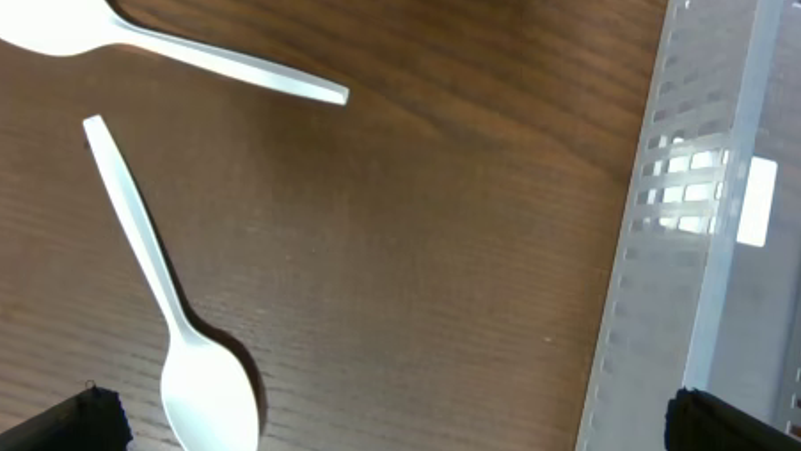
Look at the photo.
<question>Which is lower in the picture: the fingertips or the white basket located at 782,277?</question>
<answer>the fingertips</answer>
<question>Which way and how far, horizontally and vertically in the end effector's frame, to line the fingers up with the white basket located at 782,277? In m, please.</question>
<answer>0.21 meters right / 0.09 meters down</answer>
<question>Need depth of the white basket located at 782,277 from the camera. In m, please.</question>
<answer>0.30 meters</answer>
